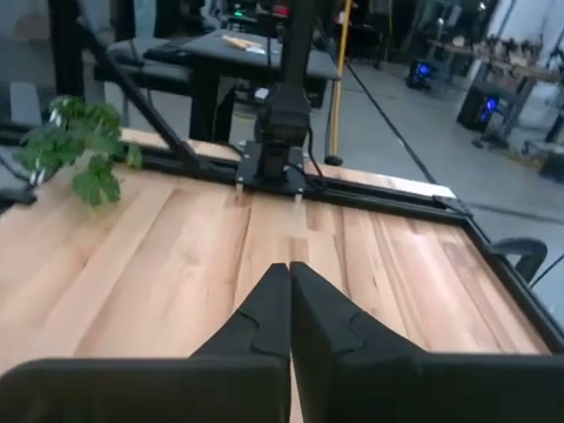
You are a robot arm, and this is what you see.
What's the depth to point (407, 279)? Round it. 55 centimetres
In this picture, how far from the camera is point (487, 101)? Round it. 504 centimetres
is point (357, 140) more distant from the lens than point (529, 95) No
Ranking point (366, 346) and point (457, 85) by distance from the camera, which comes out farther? Point (457, 85)
